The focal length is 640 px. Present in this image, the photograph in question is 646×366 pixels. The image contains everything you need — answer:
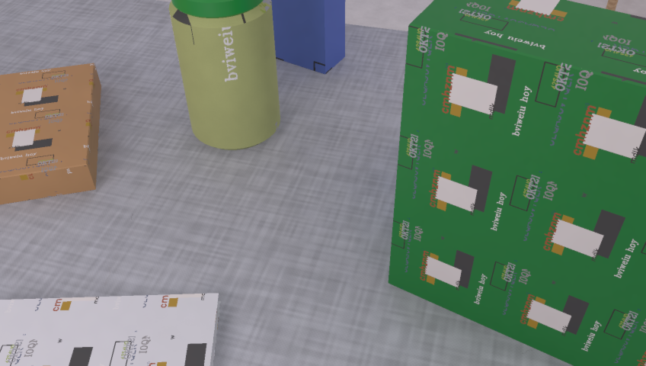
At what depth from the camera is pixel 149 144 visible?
0.554m

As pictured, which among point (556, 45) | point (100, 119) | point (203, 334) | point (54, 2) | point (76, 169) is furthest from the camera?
point (54, 2)

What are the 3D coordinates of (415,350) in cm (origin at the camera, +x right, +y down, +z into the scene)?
(5.7, 10.3, 39.7)

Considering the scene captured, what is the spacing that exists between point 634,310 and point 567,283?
1.37 inches

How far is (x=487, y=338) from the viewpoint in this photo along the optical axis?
403mm

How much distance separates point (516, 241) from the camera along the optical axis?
35.1cm

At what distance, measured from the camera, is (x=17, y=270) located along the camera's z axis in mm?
451

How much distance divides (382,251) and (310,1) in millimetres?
255

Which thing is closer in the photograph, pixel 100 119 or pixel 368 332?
pixel 368 332

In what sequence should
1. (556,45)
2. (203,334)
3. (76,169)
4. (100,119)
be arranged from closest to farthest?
(556,45), (203,334), (76,169), (100,119)

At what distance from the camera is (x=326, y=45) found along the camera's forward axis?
61.0cm

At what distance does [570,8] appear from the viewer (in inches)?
12.37

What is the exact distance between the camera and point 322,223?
0.479m

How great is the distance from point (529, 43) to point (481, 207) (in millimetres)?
98

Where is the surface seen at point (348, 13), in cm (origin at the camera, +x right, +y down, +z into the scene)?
(8.9, -59.0, 223.5)

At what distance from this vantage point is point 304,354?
0.396 m

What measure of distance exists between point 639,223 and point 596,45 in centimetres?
8.6

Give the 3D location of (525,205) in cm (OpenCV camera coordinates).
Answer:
(10.5, 1.2, 33.3)

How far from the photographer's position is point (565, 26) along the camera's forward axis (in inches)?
11.85

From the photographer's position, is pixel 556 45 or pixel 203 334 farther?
pixel 203 334

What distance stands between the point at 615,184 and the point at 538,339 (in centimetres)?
13.1

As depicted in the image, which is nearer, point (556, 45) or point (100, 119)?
point (556, 45)

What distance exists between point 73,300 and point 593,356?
0.324 metres
